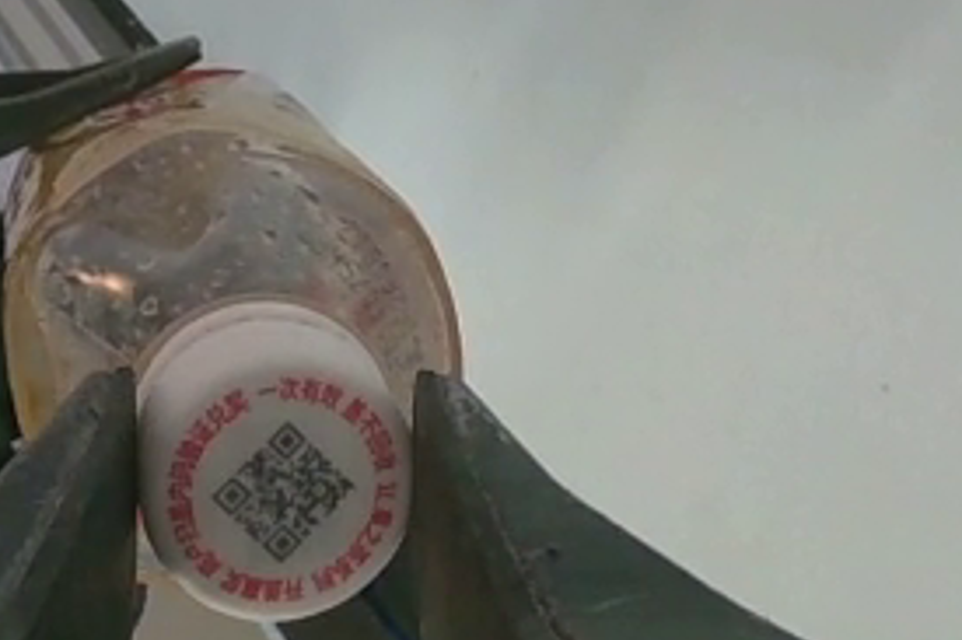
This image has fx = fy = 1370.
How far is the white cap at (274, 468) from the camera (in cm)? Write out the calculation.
Real size: about 3.3 cm
Endpoints: (274, 302), (274, 620)
Apparent size = 620 - 302 = 318 px
Distance = focal length * real size / apparent size = 1370 * 3.3 / 318 = 14.2 cm
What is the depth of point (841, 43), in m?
0.34
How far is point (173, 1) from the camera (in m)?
0.60
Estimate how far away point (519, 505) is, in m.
0.10
